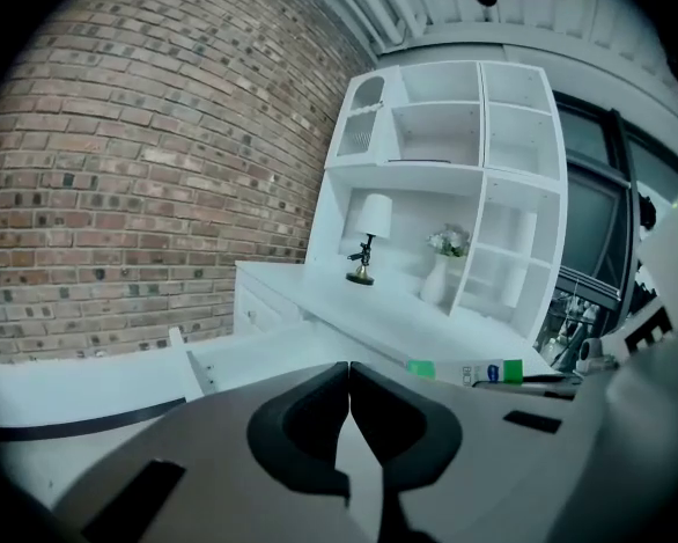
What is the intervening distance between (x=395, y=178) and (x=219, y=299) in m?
0.970

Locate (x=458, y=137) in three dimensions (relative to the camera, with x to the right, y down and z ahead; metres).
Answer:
(0.578, -0.663, 0.625)

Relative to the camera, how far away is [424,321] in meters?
0.427

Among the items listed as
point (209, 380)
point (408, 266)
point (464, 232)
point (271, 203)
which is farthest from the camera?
point (408, 266)

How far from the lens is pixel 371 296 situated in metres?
0.569

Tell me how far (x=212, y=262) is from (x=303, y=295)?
0.497 meters

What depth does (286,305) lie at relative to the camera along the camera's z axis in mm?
432

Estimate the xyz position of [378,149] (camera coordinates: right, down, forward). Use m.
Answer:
(0.161, -0.506, 0.632)

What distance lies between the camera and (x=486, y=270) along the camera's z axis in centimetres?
65.6

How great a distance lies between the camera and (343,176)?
2.801 ft

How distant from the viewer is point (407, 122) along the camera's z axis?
660mm

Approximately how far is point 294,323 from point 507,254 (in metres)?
0.623

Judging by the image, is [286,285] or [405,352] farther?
[286,285]

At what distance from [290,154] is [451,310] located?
97.3 centimetres

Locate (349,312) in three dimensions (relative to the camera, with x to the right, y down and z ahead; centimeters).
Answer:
(2.5, 9.3, 39.3)

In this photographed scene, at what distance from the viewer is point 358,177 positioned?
83.0 centimetres

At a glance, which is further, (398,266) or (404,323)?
(398,266)

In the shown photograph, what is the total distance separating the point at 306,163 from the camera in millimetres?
856

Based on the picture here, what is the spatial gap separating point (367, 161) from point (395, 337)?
684 mm

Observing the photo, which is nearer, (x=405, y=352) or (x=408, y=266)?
(x=405, y=352)

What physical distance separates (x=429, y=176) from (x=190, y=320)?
116.1 cm

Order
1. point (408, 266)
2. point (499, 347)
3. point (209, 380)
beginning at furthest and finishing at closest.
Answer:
point (408, 266) > point (499, 347) > point (209, 380)

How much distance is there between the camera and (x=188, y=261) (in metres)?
0.564
